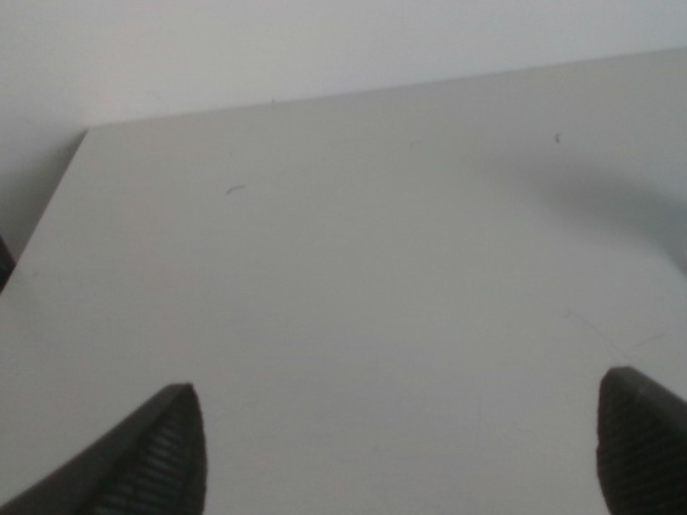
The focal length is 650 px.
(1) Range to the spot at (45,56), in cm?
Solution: around 59.9 cm
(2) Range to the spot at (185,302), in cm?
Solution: around 41.3 cm
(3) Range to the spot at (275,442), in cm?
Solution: around 31.4 cm
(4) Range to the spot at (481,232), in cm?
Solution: around 43.5 cm
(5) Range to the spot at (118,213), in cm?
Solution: around 51.4 cm
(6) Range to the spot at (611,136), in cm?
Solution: around 52.2 cm
